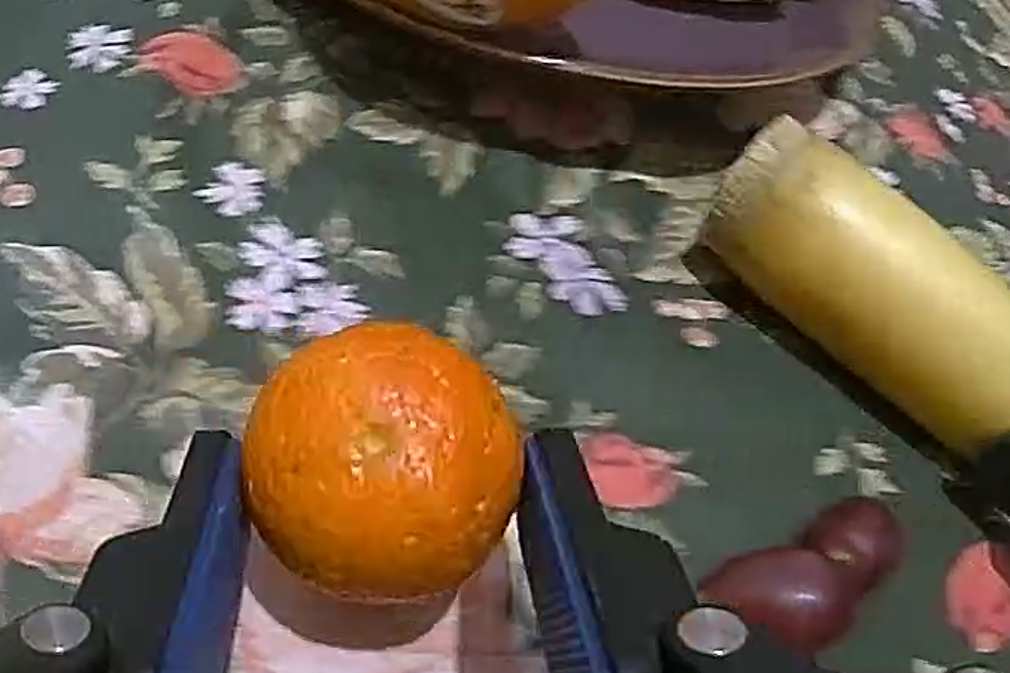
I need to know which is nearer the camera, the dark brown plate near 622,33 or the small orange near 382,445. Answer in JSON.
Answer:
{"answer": "small orange"}
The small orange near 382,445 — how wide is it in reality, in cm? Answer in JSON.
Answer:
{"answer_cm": 3.4}
